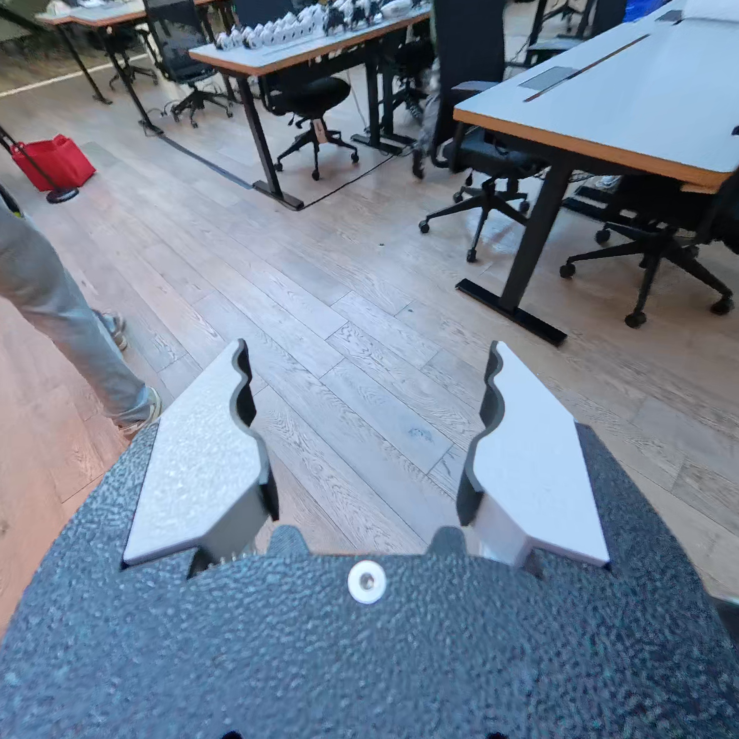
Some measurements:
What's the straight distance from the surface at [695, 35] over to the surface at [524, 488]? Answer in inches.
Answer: 88.6 in.
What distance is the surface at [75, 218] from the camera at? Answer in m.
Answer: 2.387 m.
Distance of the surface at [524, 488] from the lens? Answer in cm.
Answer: 6.9 cm.
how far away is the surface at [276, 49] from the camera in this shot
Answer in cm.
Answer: 168.1 cm.
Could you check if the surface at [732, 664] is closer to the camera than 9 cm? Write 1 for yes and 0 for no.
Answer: 1
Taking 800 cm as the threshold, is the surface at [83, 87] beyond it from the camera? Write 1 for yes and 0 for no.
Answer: 0
